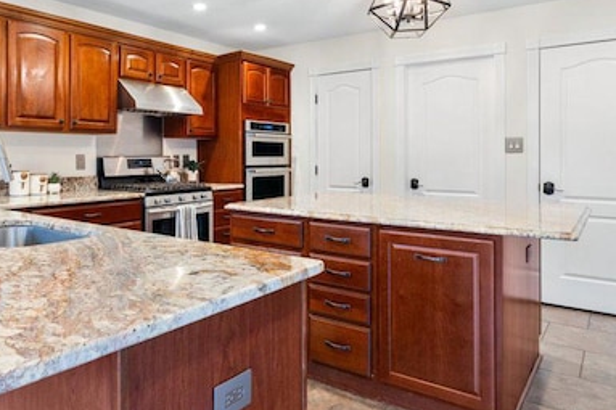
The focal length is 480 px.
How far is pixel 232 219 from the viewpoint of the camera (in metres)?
2.78

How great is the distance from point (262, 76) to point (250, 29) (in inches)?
19.2

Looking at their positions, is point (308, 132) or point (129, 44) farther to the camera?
point (308, 132)

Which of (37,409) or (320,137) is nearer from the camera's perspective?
(37,409)

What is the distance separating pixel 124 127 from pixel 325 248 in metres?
2.53

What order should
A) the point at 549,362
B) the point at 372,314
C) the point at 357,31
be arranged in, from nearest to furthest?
1. the point at 372,314
2. the point at 549,362
3. the point at 357,31

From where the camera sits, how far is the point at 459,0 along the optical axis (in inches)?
150

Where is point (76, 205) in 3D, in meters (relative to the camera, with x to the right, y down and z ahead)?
(-1.55, 0.00, 3.05)

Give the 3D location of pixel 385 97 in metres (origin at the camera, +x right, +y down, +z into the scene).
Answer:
(0.71, -1.04, 4.61)

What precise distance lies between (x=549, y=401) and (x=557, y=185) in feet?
6.46

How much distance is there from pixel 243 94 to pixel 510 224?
3035 millimetres

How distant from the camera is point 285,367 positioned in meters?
1.23

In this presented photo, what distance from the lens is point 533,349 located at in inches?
111

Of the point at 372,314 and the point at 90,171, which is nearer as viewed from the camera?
the point at 372,314

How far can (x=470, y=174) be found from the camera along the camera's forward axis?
14.2ft

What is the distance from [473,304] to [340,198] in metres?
1.13

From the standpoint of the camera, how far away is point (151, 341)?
2.76 ft

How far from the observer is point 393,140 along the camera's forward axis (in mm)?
4603

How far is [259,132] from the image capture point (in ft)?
15.5

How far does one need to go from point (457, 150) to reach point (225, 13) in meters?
2.33

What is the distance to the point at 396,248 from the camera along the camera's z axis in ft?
7.52

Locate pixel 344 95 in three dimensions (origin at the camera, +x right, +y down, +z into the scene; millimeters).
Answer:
(357, -1117, 4843)

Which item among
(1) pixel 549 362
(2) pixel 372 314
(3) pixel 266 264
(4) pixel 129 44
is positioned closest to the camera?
(3) pixel 266 264
